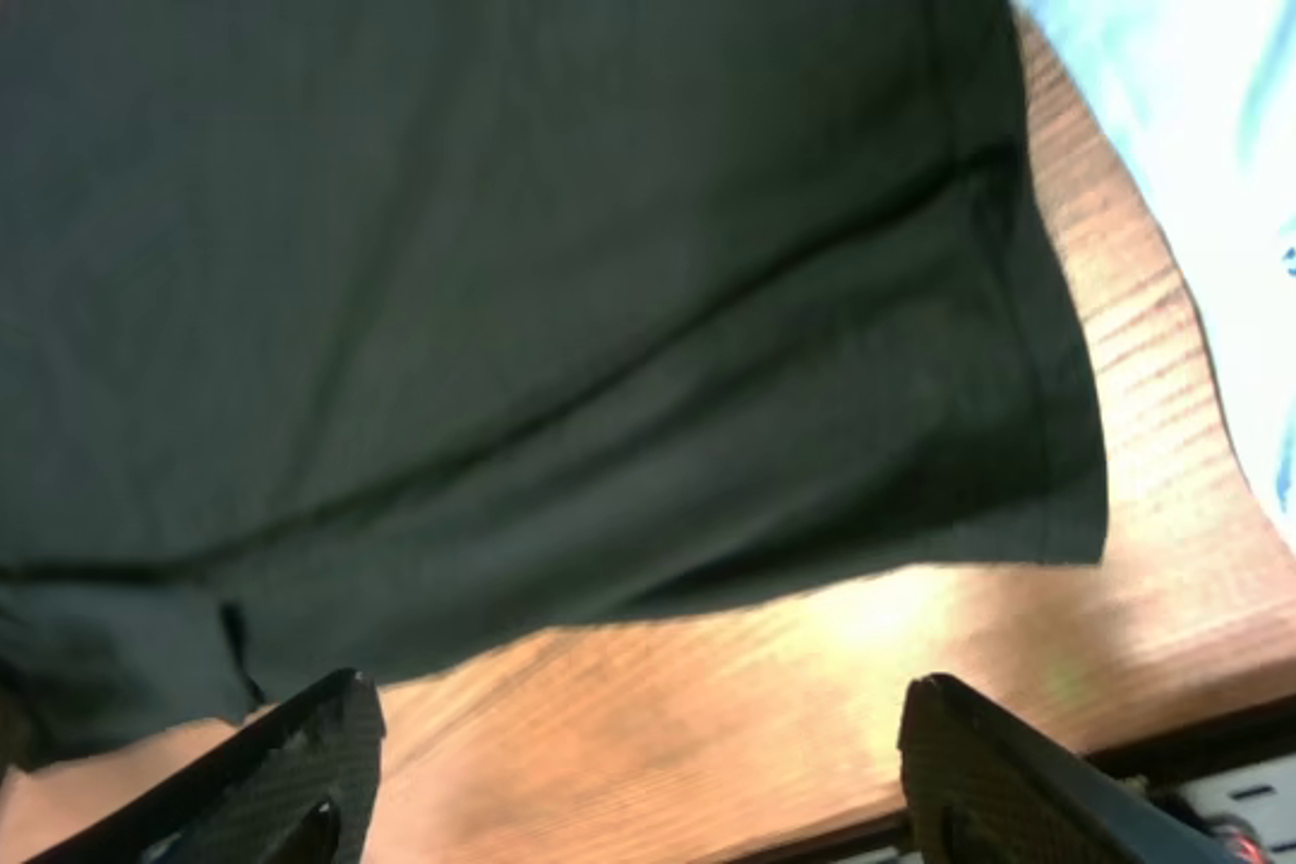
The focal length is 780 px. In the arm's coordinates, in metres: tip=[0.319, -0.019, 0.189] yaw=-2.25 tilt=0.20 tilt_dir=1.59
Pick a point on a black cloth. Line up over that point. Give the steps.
Black cloth: pixel (450, 322)
Where the gripper would land: (732, 227)
Gap right in the image ~ -0.105 m
Gap up in the image ~ -0.044 m
Image right, in the arm's axes = (cos(yaw), sin(yaw)) = (cos(-2.25), sin(-2.25)) = (-0.628, -0.778)
Image up, in the arm's axes = (-sin(yaw), cos(yaw)) = (0.778, -0.628)
Move = gap right * image right + gap up * image up = -0.105 * (-0.628, -0.778) + (-0.044) * (0.778, -0.628) = (0.032, 0.109) m
Goal = tip + move = (0.319, -0.019) + (0.032, 0.109) = (0.351, 0.090) m
Length of the move = sqrt(0.032**2 + 0.109**2) = 0.114 m
Lined up before the move (within 0.02 m)? 0.114 >= 0.02, so no
